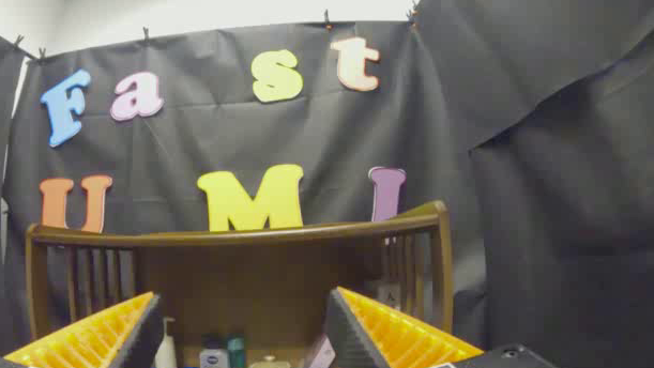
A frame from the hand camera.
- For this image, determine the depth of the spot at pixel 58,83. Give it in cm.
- Its depth is about 106.0cm.
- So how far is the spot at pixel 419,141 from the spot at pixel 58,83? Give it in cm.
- Straight line: 147.6cm.
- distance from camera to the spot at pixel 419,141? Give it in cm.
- I'd estimate 118.8cm.
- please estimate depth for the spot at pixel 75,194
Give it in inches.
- About 36.8in.
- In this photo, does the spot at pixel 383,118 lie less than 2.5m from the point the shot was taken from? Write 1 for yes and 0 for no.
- 1
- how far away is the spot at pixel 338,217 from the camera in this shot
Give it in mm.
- That's 1064mm.
